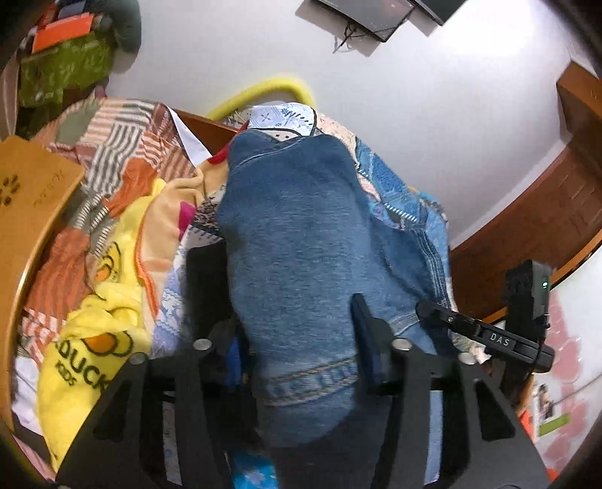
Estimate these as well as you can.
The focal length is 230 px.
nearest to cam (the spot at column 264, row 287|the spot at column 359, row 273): the spot at column 264, row 287
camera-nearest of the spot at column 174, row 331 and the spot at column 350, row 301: the spot at column 350, row 301
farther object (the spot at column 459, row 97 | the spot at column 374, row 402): the spot at column 459, row 97
